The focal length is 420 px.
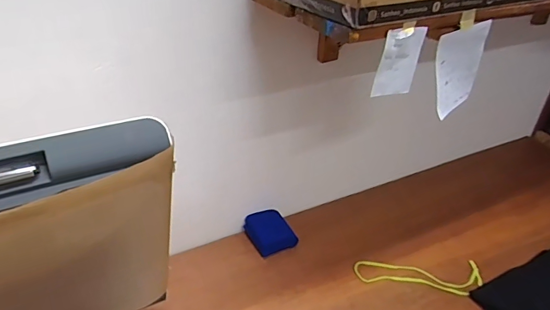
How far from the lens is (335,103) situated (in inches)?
44.24

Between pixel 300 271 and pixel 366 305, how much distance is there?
176 millimetres

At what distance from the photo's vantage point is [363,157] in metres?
1.239

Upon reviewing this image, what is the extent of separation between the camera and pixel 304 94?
107.9 cm

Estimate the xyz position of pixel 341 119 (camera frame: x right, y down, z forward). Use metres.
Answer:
(0.178, -0.099, 1.163)

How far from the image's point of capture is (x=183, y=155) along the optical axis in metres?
0.961

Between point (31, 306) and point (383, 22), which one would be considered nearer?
point (383, 22)

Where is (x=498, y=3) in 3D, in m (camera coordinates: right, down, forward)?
(0.350, -0.240, 0.673)

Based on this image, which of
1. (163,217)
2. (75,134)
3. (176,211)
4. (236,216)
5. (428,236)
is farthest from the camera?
(428,236)

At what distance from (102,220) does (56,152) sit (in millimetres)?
105

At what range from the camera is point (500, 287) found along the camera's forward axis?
1.089 meters

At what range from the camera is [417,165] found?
4.262 ft

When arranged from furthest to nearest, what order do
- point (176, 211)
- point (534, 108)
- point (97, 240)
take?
point (534, 108) → point (176, 211) → point (97, 240)

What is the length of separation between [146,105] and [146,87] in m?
0.037

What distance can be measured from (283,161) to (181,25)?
0.502m

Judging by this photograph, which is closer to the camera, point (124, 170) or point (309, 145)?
point (124, 170)

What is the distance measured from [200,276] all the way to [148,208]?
0.525 metres

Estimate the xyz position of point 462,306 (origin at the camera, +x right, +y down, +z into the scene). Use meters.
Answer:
(0.424, 0.343, 1.021)

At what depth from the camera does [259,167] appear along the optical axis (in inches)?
43.95

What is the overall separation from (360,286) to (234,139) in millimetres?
458

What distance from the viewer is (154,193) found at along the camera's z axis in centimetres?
53.6

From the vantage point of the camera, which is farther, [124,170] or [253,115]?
[253,115]

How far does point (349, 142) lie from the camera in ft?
3.948
